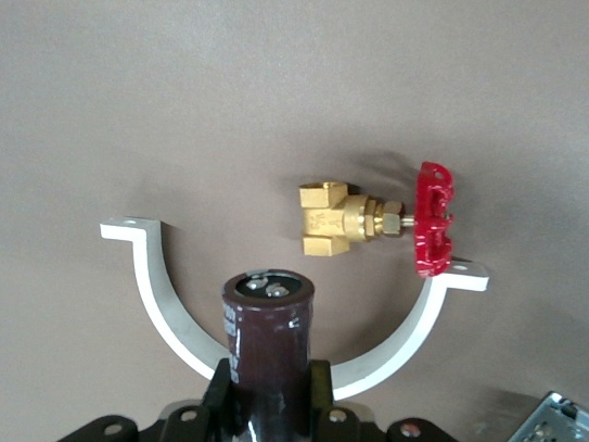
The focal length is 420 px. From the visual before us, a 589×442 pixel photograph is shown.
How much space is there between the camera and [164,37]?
0.716 feet

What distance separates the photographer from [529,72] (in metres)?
0.19

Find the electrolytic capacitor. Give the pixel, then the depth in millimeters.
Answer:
(268, 365), 131 millimeters

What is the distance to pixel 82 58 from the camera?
0.747 feet

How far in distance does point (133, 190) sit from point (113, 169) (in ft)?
0.05

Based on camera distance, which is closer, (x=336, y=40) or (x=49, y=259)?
(x=336, y=40)

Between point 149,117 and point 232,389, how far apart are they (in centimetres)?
15.4

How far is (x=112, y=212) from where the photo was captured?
246 mm

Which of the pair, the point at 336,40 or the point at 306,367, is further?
the point at 336,40

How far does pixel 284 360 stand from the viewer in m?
0.13

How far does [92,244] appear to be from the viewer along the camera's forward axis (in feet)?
0.83

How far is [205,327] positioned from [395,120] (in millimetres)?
160

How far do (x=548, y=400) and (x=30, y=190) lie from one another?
321 millimetres

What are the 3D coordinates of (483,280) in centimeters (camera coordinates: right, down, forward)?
(8.9, 2.8, 19.5)

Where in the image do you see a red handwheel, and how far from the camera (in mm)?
(433, 221), 170 mm

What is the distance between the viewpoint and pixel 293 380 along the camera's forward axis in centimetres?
13.5

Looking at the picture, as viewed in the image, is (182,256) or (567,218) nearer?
(567,218)

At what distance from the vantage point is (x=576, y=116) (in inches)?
7.67

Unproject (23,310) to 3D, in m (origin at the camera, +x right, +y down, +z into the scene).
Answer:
(-0.177, 0.058, 0.272)

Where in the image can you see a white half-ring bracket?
[166, 311]
